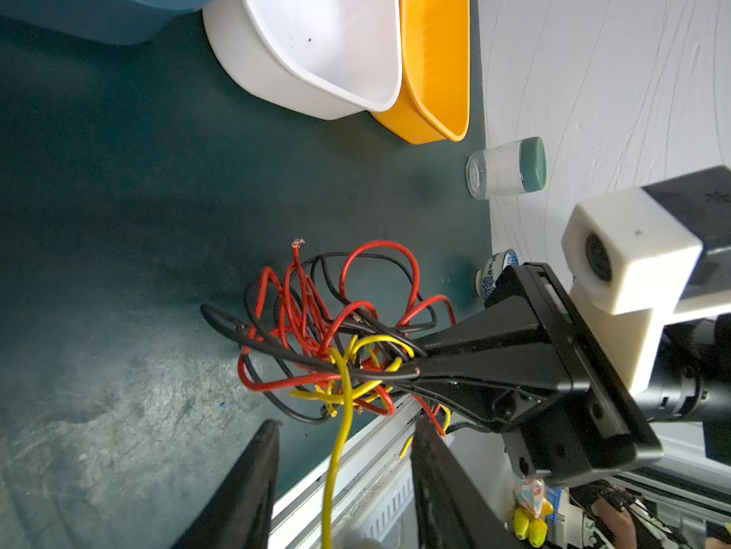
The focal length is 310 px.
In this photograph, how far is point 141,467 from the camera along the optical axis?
17.3 cm

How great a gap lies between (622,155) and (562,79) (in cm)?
17.5

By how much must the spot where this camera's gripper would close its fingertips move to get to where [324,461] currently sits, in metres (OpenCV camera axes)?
(-0.032, 0.116, 0.197)

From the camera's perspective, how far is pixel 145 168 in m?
0.172

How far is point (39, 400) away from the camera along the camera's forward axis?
0.455ft

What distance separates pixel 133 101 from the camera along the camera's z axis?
16.6 cm

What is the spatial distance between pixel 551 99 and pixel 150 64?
70.5cm

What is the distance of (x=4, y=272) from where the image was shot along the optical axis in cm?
12.8

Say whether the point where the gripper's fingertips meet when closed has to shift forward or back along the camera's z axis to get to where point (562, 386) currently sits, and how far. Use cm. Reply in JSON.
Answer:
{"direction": "forward", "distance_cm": 5.2}

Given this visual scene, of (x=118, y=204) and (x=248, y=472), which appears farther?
(x=118, y=204)

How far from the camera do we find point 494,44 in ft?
2.202

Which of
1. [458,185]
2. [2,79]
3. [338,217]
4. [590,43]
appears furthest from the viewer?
[590,43]

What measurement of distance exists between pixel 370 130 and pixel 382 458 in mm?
350

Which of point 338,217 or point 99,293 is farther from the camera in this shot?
point 338,217

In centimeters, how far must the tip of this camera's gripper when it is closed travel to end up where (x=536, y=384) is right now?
10.1

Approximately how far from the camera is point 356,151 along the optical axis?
32.6 cm

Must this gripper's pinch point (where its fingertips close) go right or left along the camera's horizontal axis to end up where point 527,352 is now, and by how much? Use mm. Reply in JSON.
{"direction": "right", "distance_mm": 87}

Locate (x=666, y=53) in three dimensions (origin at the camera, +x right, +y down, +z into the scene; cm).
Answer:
(49.0, -33.8, 53.0)

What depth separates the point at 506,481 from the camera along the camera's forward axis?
73.9 cm

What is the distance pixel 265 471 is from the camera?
7.7 cm

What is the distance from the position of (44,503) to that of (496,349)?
0.232m

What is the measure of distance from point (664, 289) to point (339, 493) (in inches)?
12.09

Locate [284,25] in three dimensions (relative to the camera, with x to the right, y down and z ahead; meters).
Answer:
(-0.069, -0.196, 0.248)

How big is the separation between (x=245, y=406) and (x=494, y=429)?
0.168 metres

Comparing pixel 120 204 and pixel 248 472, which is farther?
pixel 120 204

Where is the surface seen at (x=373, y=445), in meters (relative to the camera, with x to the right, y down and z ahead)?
(0.008, 0.177, 0.352)

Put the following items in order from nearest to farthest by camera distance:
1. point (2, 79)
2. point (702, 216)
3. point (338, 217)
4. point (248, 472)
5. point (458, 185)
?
1. point (248, 472)
2. point (702, 216)
3. point (2, 79)
4. point (338, 217)
5. point (458, 185)
